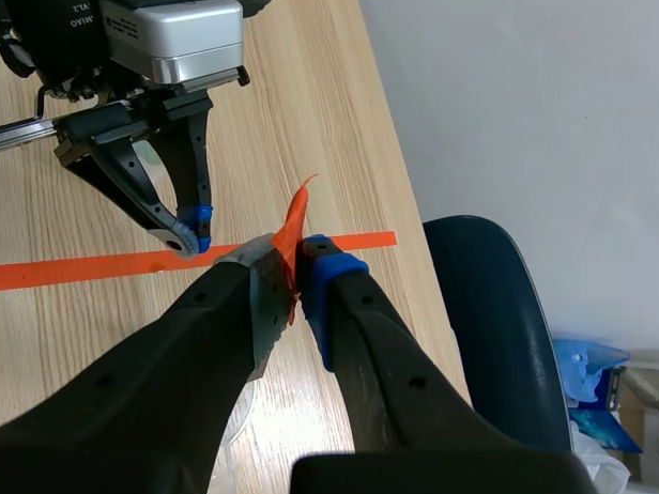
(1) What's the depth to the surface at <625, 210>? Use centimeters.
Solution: 113.1 centimeters
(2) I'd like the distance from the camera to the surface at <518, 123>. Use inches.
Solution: 39.3 inches
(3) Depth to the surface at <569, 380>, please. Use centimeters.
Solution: 171.0 centimeters
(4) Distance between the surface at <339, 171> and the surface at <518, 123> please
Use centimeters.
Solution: 66.1 centimeters
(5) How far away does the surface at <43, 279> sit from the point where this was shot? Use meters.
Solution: 0.333 meters
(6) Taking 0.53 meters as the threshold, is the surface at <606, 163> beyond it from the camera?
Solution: yes
